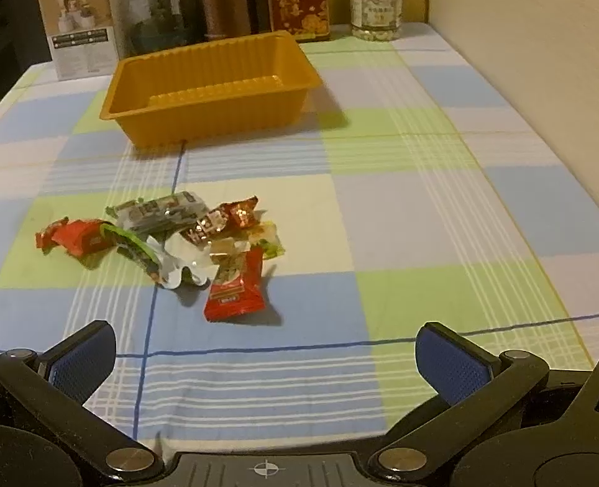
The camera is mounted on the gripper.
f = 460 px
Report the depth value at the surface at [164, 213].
44.0 cm

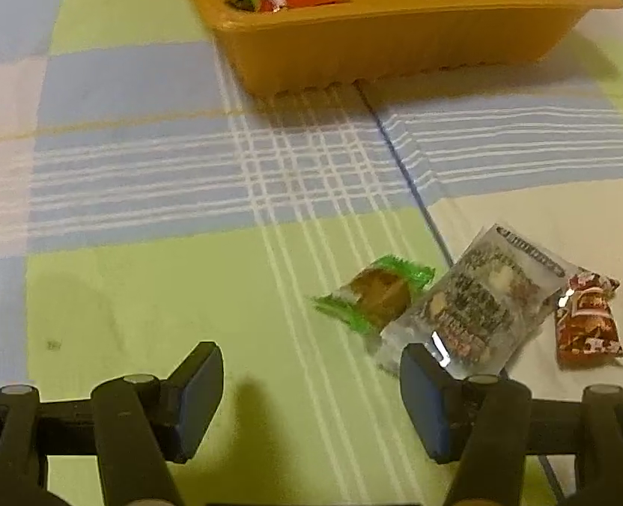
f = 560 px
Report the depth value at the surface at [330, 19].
23.4 cm

